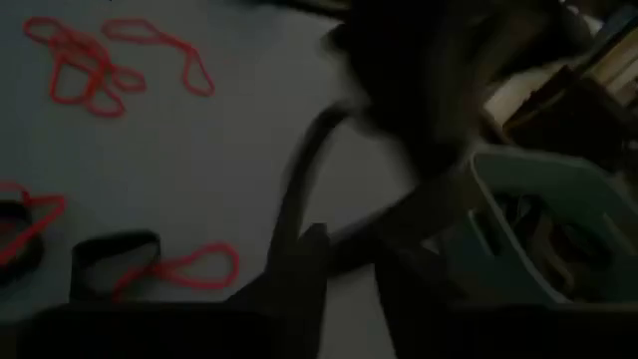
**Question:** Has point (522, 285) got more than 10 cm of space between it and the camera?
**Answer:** yes

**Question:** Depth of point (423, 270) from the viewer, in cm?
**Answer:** 7.0 cm

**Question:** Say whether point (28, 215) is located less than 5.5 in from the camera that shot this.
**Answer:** no

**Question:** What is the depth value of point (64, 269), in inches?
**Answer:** 7.4 in

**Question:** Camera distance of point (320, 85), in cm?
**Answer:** 40.1 cm

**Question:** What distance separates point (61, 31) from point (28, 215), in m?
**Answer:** 0.210 m

